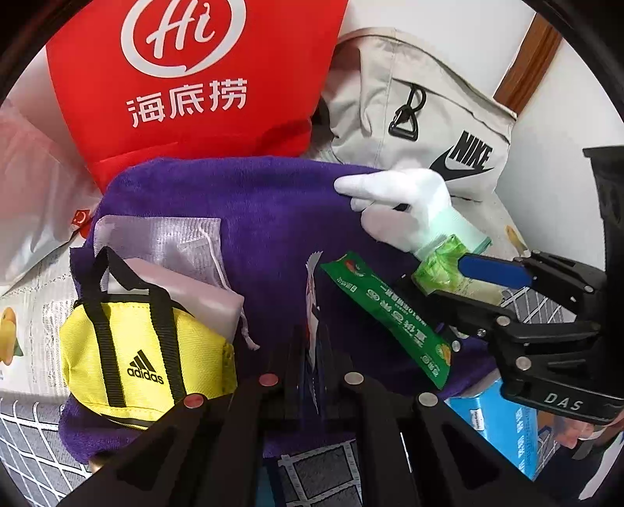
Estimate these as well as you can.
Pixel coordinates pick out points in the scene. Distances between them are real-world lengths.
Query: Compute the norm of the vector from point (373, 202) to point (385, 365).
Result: Approximately 13.3cm.
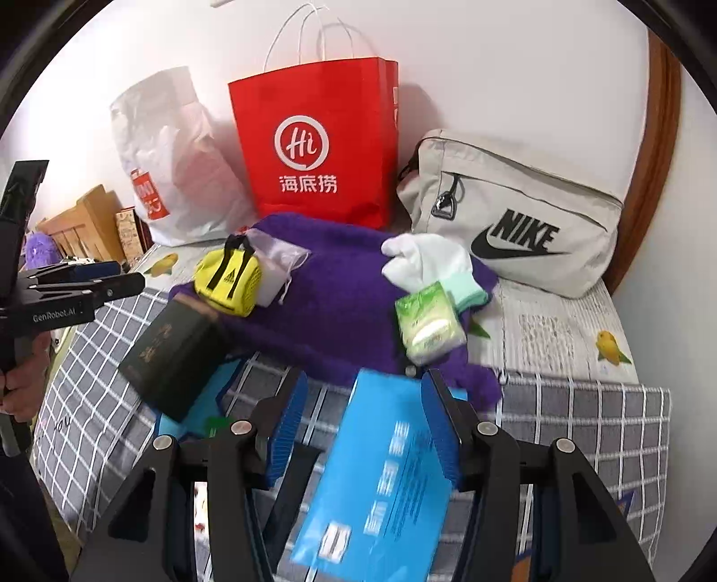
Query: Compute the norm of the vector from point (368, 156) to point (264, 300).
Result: Approximately 22.8cm.
